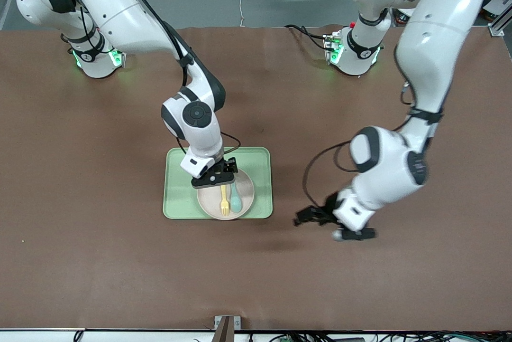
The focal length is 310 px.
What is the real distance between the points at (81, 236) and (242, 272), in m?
0.56
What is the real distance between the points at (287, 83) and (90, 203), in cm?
88.8
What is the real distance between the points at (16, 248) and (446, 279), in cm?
142.0
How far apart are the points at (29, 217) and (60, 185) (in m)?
0.15
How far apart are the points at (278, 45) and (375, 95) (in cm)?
45.2
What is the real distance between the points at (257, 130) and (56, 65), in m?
0.90
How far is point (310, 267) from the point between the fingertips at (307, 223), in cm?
21.6
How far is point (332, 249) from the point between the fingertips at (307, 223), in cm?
22.4
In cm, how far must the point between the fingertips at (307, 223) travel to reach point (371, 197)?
24.8
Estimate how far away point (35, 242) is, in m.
1.07
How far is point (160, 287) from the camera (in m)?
1.01
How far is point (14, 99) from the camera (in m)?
1.27
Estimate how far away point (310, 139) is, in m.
1.19
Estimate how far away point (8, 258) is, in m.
1.05
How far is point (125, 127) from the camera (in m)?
1.23
